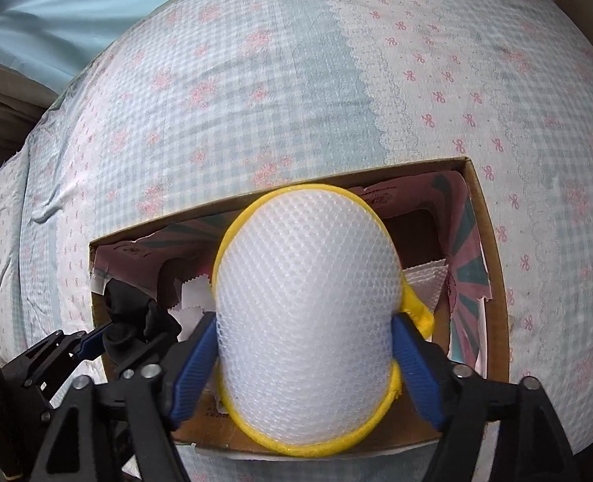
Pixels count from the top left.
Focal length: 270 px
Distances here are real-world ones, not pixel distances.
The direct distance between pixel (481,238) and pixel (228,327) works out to 14.3 cm.
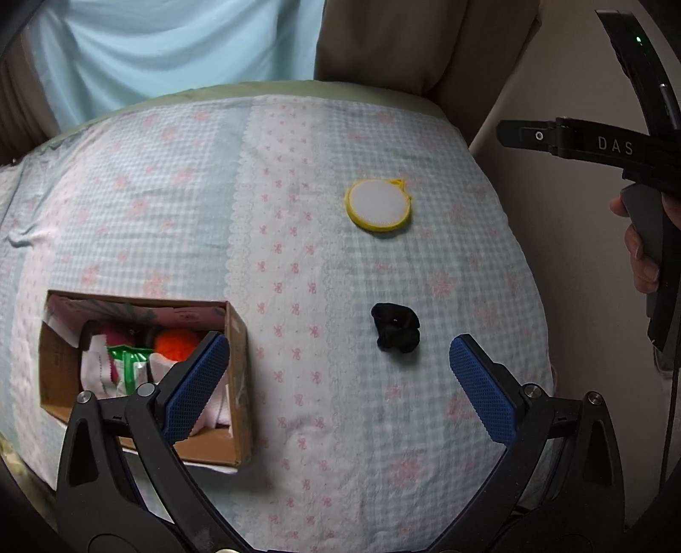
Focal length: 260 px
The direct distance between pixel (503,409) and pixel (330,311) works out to 30.0 cm.
